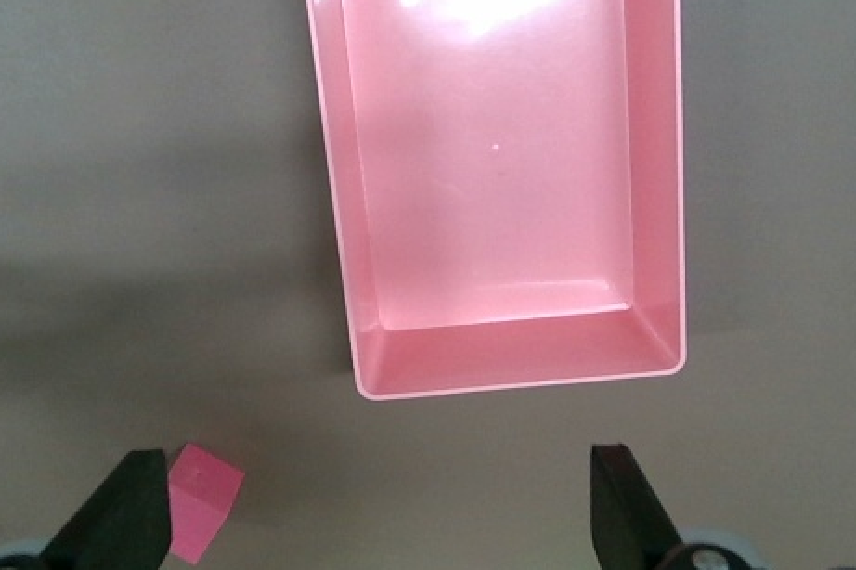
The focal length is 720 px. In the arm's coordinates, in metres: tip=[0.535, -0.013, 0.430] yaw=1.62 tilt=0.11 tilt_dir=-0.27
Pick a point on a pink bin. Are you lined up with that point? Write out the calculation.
Pink bin: at (500, 62)
Going straight down, the gripper lands at: (427, 151)
Error right in the image ≈ 0.059 m
Error up in the image ≈ 0.071 m
Image right, in the arm's axes = (cos(yaw), sin(yaw)) = (cos(1.62), sin(1.62)) = (-0.049, 0.999)
Image up, in the arm's axes = (-sin(yaw), cos(yaw)) = (-0.999, -0.049)
Move = error right * image right + error up * image up = 0.059 * (-0.049, 0.999) + 0.071 * (-0.999, -0.049) = (-0.074, 0.055) m
Target = tip + move = (0.535, -0.013) + (-0.074, 0.055) = (0.461, 0.042) m
Distance to move = sqrt((-0.074)^2 + 0.055^2) = 0.092 m
Lined up (within 0.02 m)? 0.092 >= 0.02, so no
